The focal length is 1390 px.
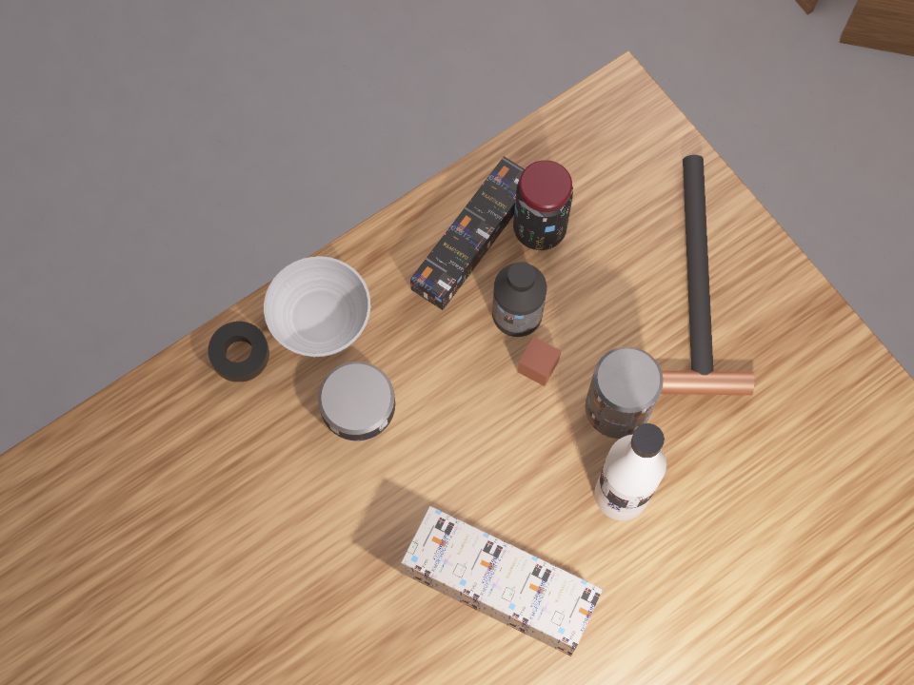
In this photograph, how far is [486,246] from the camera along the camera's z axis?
1625mm

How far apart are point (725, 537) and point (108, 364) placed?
1.317 m

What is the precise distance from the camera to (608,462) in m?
1.410

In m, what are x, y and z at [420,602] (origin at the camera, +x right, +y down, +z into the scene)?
(-0.040, 0.281, 1.504)

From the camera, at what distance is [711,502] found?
154.1 cm

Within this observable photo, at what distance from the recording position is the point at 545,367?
5.103 feet

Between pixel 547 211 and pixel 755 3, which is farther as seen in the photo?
pixel 755 3

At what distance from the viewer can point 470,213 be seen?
1.618m

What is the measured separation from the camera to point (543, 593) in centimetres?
143.7

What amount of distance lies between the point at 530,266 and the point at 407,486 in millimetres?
280

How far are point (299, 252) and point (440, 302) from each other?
985 millimetres

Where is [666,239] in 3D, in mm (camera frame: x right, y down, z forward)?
(248, -122, 1646)

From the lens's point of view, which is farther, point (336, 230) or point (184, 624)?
point (336, 230)

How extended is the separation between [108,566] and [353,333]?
1.221 ft

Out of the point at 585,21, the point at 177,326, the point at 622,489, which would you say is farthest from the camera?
the point at 585,21

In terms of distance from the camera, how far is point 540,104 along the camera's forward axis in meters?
2.635

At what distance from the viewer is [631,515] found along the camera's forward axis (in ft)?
4.959
